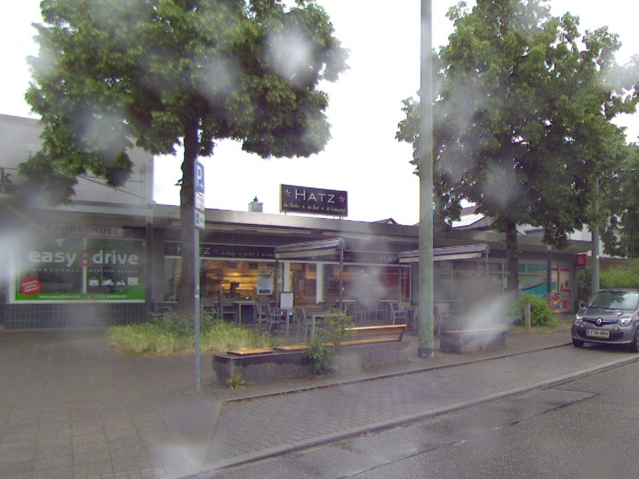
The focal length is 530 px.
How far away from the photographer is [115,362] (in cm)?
1030

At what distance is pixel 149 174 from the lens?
1939cm

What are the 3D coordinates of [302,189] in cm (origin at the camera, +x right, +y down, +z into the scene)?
(-59, -183, 2087)

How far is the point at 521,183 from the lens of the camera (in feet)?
66.8

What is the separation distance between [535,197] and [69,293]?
634 inches

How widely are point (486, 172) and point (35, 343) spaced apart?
44.1 feet

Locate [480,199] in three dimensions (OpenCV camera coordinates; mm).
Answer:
(6000, -1450, 19397)

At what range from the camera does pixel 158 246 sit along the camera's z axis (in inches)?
772

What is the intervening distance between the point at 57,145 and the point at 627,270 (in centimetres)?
3192

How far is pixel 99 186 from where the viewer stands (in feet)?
61.5

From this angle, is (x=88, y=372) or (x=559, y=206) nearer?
(x=88, y=372)

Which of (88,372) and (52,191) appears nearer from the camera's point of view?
(88,372)

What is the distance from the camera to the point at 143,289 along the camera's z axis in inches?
638

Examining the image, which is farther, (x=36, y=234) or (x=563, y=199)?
(x=36, y=234)

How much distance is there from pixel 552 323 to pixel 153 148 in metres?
14.8

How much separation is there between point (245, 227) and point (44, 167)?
7782 mm

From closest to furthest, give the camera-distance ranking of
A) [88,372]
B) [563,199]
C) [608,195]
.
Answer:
[88,372]
[563,199]
[608,195]

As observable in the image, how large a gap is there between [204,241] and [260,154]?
15.7 ft

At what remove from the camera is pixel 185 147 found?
578 inches

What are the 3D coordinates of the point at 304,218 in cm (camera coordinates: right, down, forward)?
(-51, -74, 2034)

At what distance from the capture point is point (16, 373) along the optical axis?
30.2 feet

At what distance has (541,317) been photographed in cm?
1848

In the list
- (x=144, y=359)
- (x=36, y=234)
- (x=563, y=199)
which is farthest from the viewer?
(x=36, y=234)
